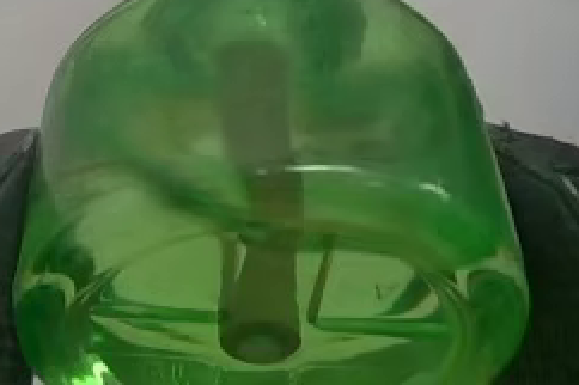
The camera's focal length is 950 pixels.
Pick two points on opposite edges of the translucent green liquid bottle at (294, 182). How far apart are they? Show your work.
Physical size ≈ 4.1 cm
Endpoints: (23, 255), (485, 132)
Size in the image = sqrt((485 - 23)^2 + (255 - 132)^2) = 478 px
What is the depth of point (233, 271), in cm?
7.5
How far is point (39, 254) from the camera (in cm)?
7.6
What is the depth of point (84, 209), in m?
0.074
